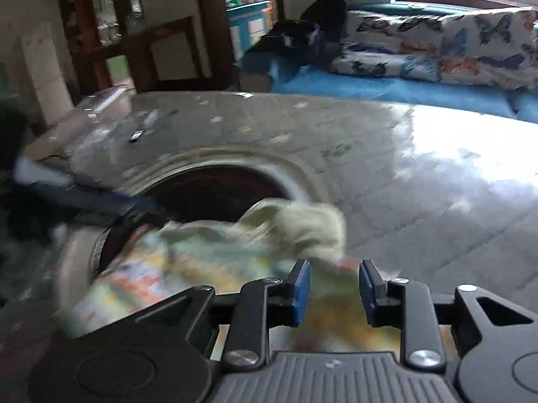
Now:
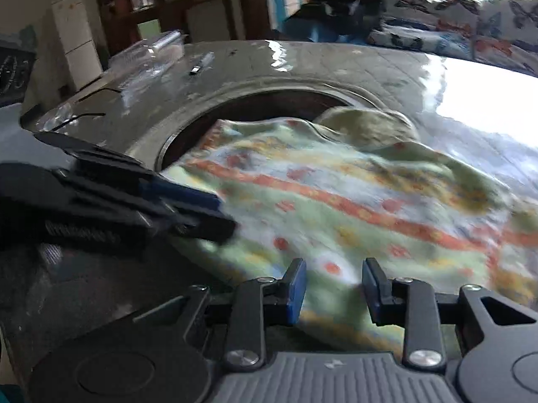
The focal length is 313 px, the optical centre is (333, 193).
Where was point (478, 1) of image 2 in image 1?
[441, 19]
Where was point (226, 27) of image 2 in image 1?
[191, 59]
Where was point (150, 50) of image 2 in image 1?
[92, 114]
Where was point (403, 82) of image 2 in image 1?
[345, 149]
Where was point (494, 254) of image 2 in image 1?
out of view
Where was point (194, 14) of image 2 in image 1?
[158, 47]
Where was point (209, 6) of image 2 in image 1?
[173, 40]
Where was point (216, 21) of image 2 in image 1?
[180, 54]
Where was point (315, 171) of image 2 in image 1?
hidden
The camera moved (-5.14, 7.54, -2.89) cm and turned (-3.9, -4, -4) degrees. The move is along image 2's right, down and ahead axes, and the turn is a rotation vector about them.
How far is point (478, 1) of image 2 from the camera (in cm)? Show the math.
Same point in image 1: (441, 19)
Lens distortion: too large to triangulate
Depth by eye ≈ 138.5 cm
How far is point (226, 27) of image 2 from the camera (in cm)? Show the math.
Same point in image 1: (191, 59)
Lens distortion: too large to triangulate
Depth by eye ≈ 253.8 cm
